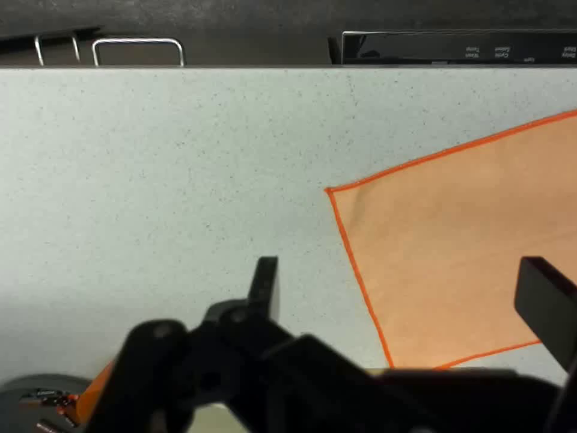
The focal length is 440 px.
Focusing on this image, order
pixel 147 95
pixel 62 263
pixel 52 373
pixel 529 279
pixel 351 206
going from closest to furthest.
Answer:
pixel 529 279 < pixel 147 95 < pixel 351 206 < pixel 62 263 < pixel 52 373

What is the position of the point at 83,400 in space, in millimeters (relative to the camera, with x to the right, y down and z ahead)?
(-236, 213, 520)

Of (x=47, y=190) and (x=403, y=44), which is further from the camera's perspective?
(x=47, y=190)

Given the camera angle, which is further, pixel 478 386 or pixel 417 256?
pixel 417 256

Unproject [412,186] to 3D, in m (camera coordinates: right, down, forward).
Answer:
(0.128, -0.031, 0.449)

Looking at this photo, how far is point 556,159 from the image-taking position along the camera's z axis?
16.75 inches

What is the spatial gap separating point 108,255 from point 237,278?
15.0 centimetres

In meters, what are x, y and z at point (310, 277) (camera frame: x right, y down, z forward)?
(0.026, 0.071, 0.512)

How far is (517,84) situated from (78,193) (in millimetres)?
457

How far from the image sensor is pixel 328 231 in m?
0.48

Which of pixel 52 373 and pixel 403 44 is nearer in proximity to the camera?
pixel 403 44

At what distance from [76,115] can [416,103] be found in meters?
0.33

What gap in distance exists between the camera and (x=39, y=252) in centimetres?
52.4

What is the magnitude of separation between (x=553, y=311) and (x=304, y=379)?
0.295 ft

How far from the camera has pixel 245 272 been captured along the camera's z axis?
51.6cm

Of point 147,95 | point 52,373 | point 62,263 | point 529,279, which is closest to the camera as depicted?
point 529,279

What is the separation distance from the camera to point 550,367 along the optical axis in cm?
54.5

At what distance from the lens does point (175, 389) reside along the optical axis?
3.98 inches

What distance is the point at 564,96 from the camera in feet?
1.32

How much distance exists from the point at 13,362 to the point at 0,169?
0.932 ft

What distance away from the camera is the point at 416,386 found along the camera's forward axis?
0.09m

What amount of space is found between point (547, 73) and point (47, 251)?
558mm

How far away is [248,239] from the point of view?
496 millimetres
